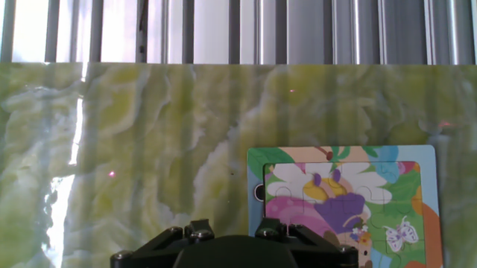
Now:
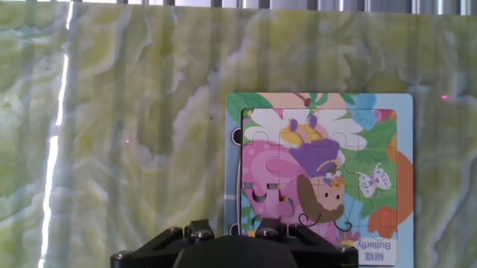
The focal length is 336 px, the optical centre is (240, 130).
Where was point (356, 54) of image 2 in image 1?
[375, 106]
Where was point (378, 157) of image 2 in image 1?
[404, 210]
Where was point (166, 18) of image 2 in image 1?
[185, 76]
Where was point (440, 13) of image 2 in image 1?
[456, 63]
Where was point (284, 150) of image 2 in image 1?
[308, 205]
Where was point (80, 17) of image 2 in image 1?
[99, 77]
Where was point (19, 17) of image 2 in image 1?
[37, 78]
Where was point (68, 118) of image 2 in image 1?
[87, 179]
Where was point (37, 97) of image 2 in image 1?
[56, 158]
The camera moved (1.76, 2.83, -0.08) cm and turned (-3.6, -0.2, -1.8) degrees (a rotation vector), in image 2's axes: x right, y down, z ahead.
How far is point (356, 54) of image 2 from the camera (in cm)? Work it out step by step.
Same point in image 1: (375, 106)
Lens distortion: small
With the camera's turn undone = (375, 106) rotated by (3.6, 0.2, 1.8) degrees = (378, 89)
Parallax in y = 89 - 54 = 35 px
Pixels from centre = 89 - 130 = -41 px
Depth = (focal length · move down - pixels from centre · move ahead) / parallax = (336 · 2.83 - (-41) · (-0.08)) / 35 = (950.88 - 3.28) / 35 = 947.6 / 35 = 27.1 cm
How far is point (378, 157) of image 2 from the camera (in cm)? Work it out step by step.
Same point in image 1: (404, 210)
Lens distortion: small
With the camera's turn undone = (404, 210) rotated by (3.6, 0.2, 1.8) degrees = (401, 193)
Parallax in y = 193 - 157 = 36 px
Pixels from centre = 193 - 130 = 63 px
Depth = (focal length · move down - pixels from centre · move ahead) / parallax = (336 · 2.83 - 63 · (-0.08)) / 36 = (950.88 - (-5.04)) / 36 = 955.92 / 36 = 26.6 cm
